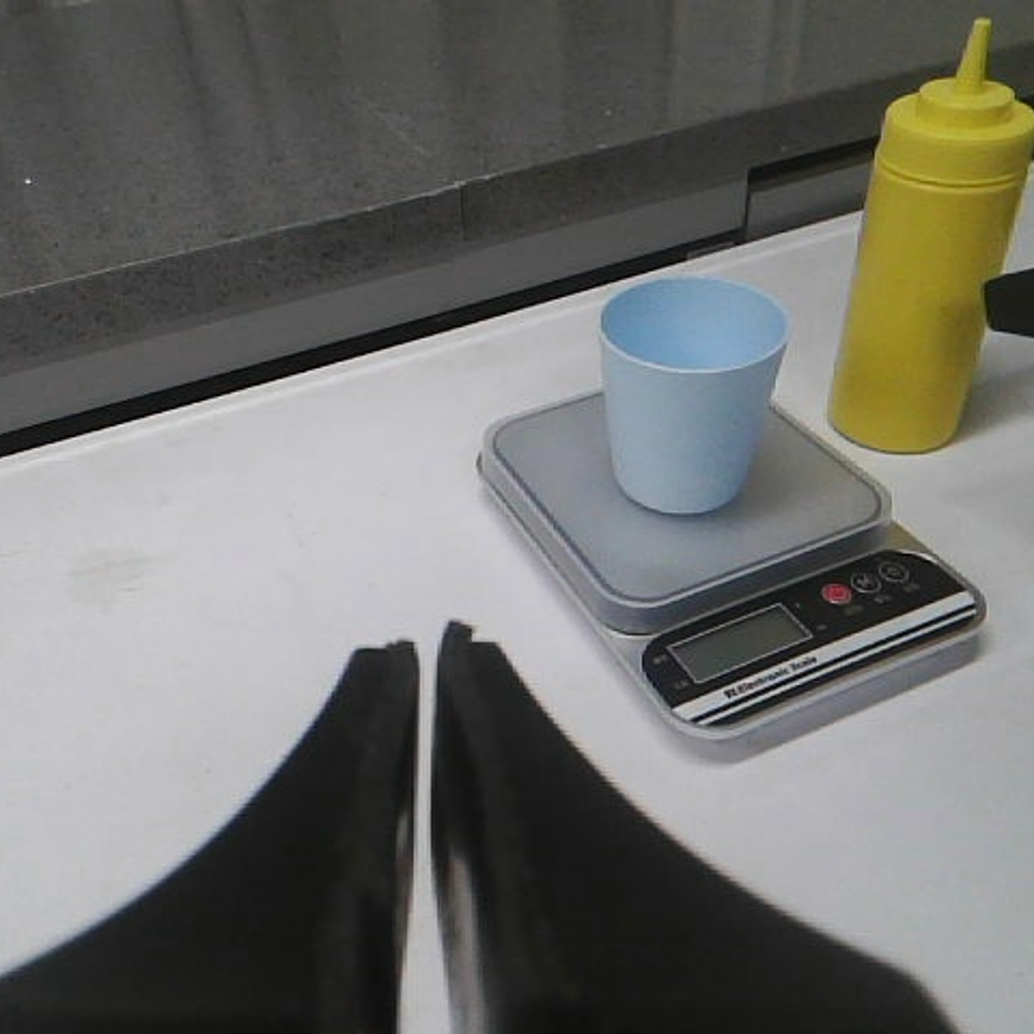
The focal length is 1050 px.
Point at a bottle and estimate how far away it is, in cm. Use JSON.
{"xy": [953, 156], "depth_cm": 43.7}
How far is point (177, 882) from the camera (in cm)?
7.0
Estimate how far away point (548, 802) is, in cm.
8.1
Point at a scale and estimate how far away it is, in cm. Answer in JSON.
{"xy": [776, 612], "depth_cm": 43.4}
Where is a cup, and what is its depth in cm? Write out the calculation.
Position in the image: (690, 343)
Edges: (694, 278), (694, 513)
Span in pixels = 513 - 278 = 235 px
True span ~ 10.1 cm
Depth = focal length * true span / span in pixels = 1050 * 10.1 / 235 = 45.1 cm
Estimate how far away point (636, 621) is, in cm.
42.8
